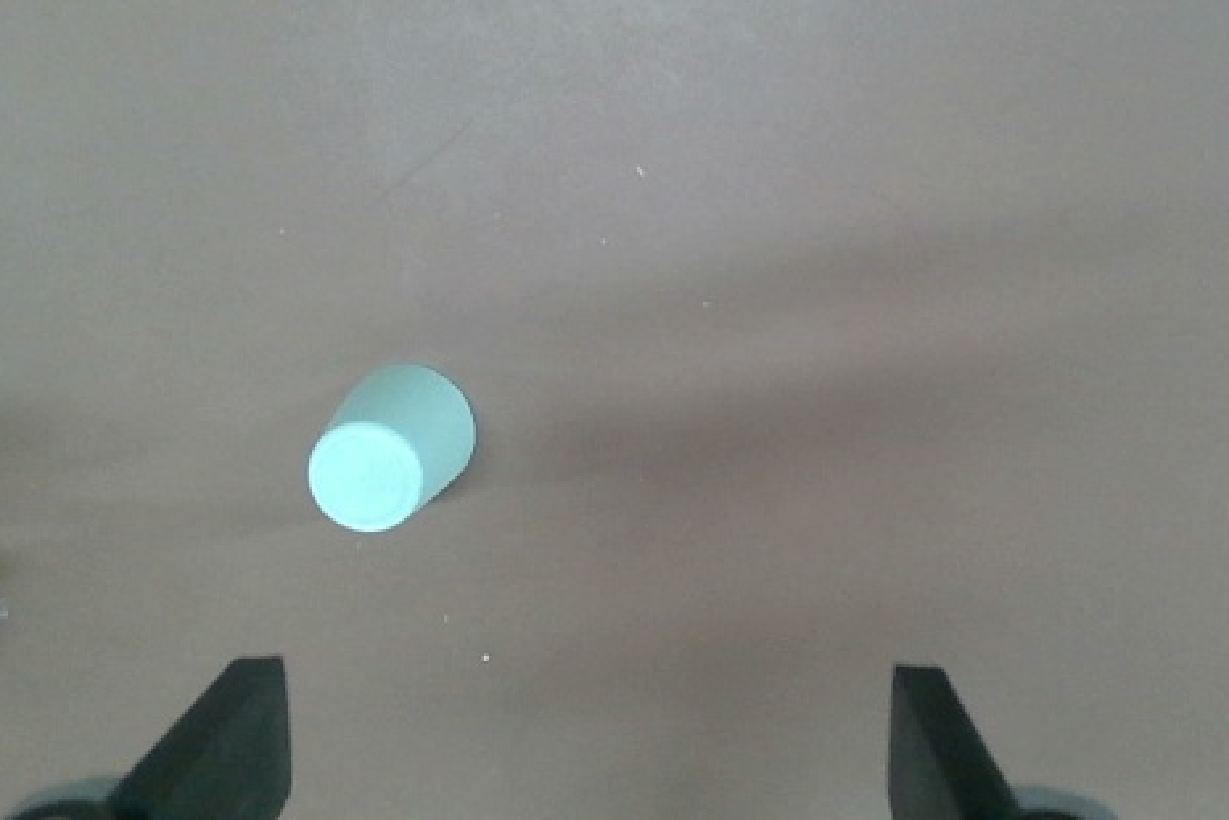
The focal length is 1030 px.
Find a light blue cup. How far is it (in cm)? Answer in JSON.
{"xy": [400, 437], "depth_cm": 49.3}
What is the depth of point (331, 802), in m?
0.622
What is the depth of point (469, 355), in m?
0.567
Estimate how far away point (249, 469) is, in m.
0.582
